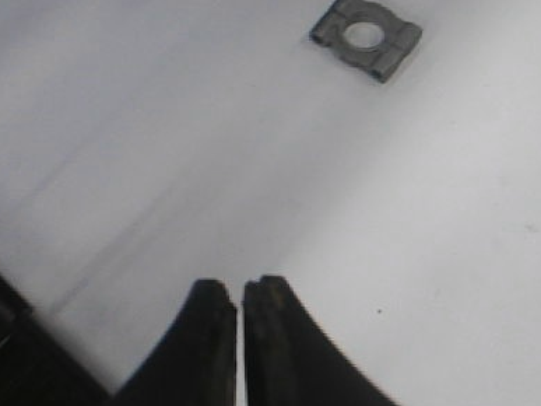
1. What's the range from the camera to the point at (371, 356)?
[a] 0.340 meters
[b] 0.664 meters
[a] 0.340 meters
2. Tell me how far into the scene the point at (530, 74) sits, measured from the camera.
[a] 1.332 meters
[b] 0.385 meters
[c] 0.716 meters
[b] 0.385 meters
3. Could you estimate how far the point at (330, 315) is from the camera?
[a] 0.708 meters
[b] 0.348 meters
[b] 0.348 meters
4. For this image, determine the depth of the point at (69, 10).
[a] 0.050 meters
[b] 0.101 meters
[c] 0.420 meters
[d] 0.206 meters
[c] 0.420 meters
